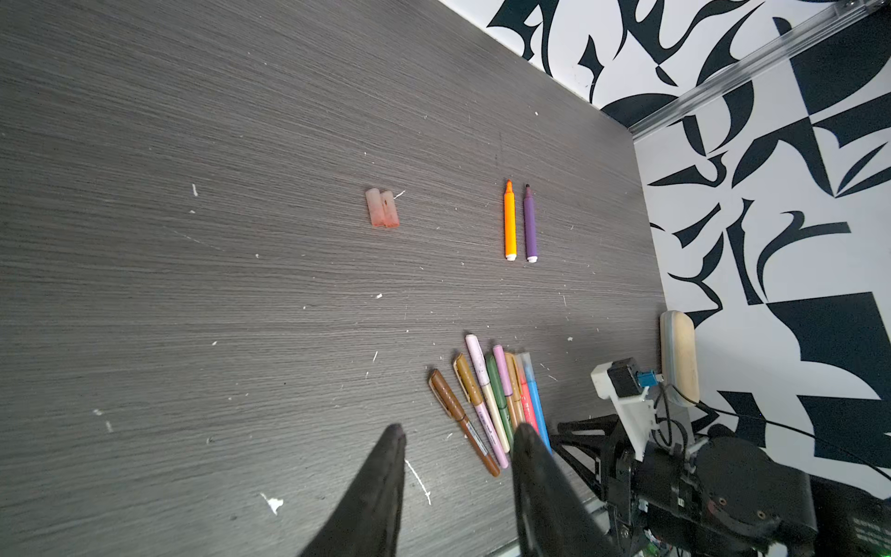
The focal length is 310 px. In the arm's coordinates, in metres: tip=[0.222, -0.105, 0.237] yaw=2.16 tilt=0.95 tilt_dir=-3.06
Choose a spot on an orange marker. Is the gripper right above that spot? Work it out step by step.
Orange marker: pixel (508, 194)
Spot straight below the gripper: (308, 402)
Gap right in the picture ≈ 0.244 m
Gap up in the picture ≈ 0.265 m
Picture right, in the arm's axes = (cos(yaw), sin(yaw)) = (cos(2.16), sin(2.16)) = (-0.556, 0.831)
Picture up, in the arm's axes = (-sin(yaw), cos(yaw)) = (-0.831, -0.556)
Move = gap right · picture right + gap up · picture up = 0.244 · (-0.556, 0.831) + 0.265 · (-0.831, -0.556) = (-0.356, 0.055) m
New position = tip + move = (0.222, -0.105) + (-0.356, 0.055) = (-0.134, -0.050) m
Length of the move = √((-0.356)² + 0.055²) = 0.360 m
Lined up (within 0.02 m)? 0.360 ≥ 0.02, so no
